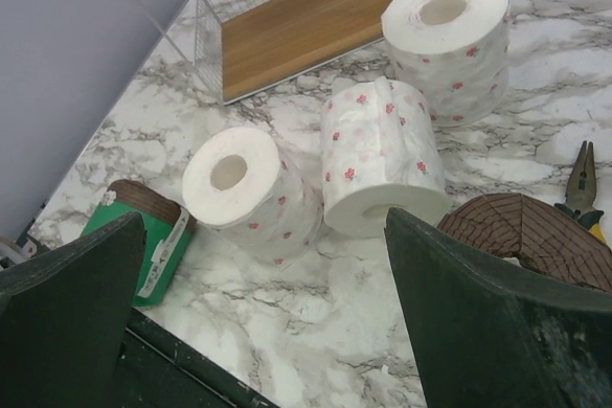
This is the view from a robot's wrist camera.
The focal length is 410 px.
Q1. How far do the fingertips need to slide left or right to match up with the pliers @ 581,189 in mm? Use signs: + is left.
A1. -265

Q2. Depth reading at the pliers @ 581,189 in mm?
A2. 348

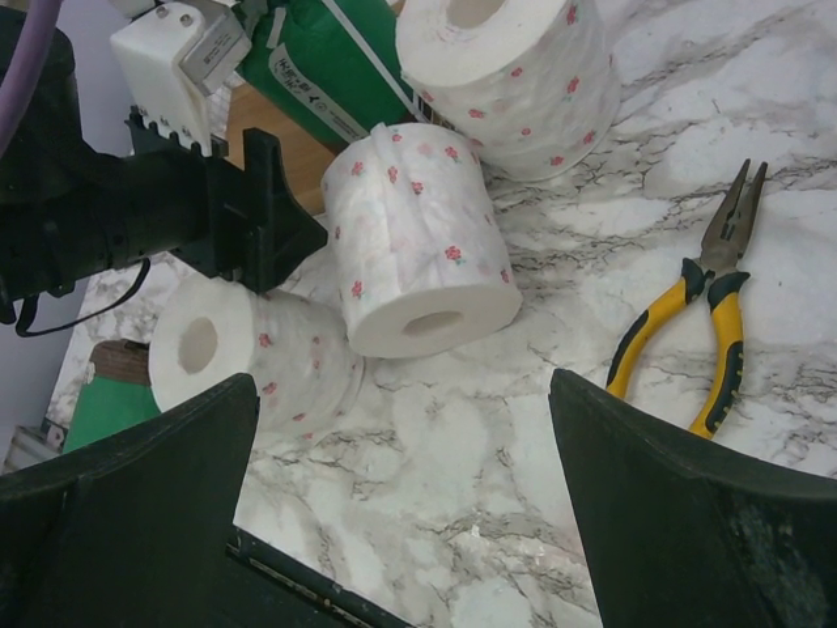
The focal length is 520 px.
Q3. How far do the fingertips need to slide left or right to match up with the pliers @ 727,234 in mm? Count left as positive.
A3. -178

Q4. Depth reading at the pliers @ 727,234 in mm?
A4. 284

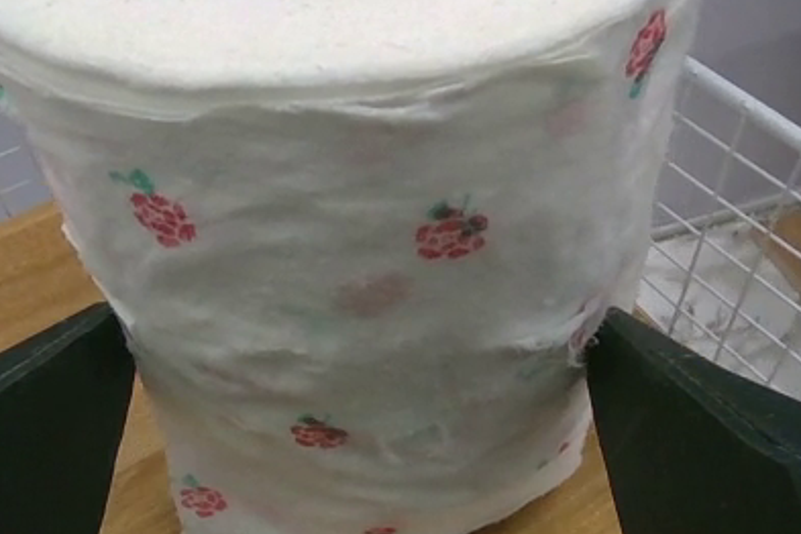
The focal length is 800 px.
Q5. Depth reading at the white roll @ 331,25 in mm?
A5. 84

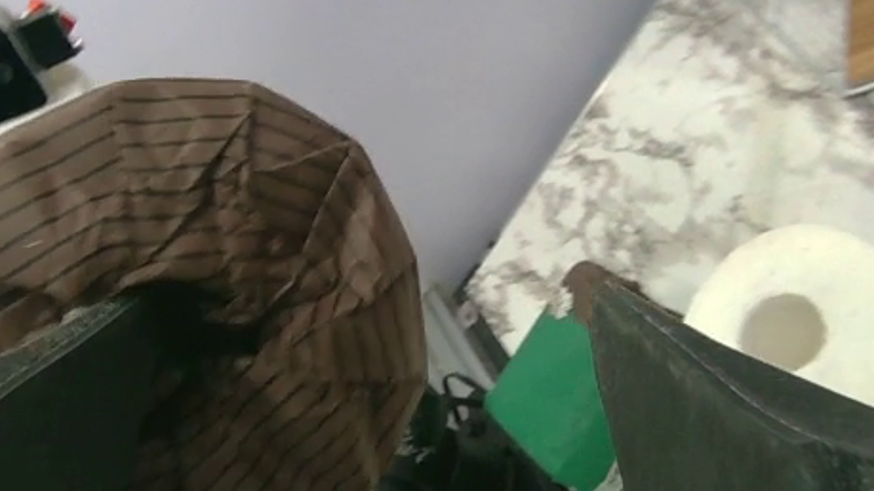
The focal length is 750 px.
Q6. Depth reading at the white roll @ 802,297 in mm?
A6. 322

